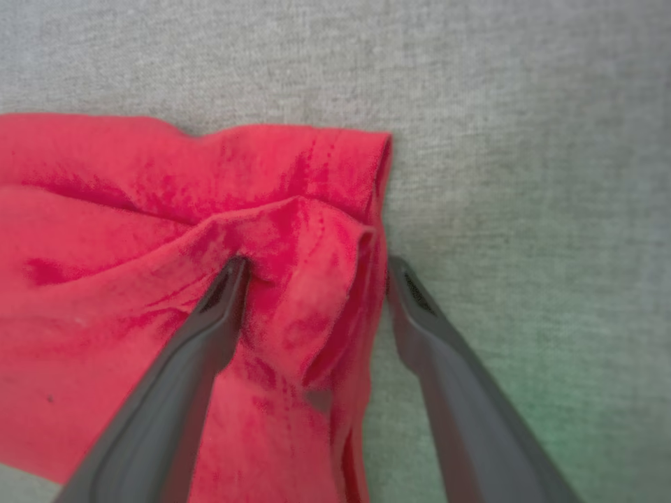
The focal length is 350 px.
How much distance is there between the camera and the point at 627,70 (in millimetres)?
77

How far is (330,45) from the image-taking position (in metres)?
0.090

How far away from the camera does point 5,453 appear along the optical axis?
0.137 meters

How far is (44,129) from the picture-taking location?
4.21 inches

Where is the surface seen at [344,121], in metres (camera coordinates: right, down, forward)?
(0.002, -0.035, 0.091)

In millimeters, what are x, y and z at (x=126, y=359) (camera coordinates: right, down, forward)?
(-73, 38, 113)

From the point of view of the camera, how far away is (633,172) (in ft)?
0.255

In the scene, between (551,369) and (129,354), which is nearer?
(551,369)

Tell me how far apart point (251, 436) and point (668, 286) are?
0.116m

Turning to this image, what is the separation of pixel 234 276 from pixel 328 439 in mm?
54

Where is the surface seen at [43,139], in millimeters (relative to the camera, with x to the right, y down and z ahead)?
(-100, -38, 106)

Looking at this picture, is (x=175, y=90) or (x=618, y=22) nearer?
(x=618, y=22)

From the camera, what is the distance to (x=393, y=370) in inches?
3.75

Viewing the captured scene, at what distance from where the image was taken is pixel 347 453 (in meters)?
0.099

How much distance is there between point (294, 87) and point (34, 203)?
10.0cm

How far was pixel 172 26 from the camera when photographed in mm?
101

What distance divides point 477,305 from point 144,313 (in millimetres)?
102

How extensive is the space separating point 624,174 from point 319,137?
0.071m

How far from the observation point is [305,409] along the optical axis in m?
0.098

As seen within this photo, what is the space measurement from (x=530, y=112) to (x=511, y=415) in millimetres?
66

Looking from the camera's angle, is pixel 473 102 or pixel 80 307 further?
pixel 80 307
